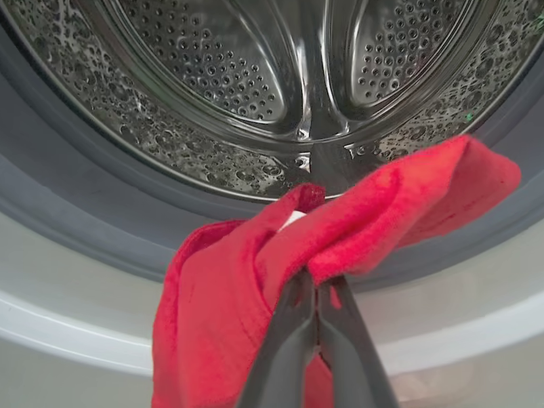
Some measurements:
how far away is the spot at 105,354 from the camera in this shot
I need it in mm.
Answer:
215
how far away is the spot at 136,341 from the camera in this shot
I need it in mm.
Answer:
224
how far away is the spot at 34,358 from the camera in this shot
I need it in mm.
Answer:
215
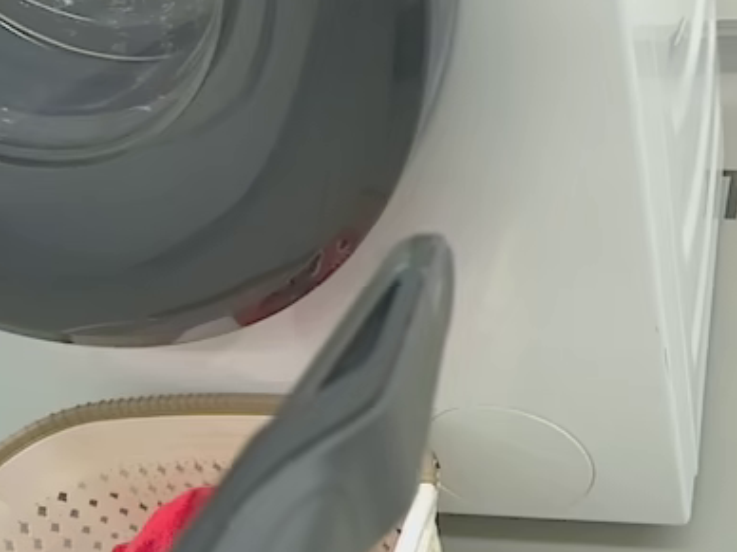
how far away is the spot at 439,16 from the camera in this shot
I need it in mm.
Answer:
362
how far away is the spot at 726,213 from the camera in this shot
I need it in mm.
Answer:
853
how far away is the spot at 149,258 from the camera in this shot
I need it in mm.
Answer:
485
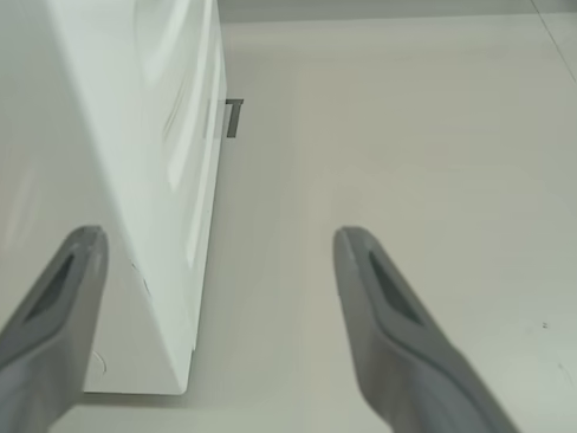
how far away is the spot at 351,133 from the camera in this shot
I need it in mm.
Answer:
751
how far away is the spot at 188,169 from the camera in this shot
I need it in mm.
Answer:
508
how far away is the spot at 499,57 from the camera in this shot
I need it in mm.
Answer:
855
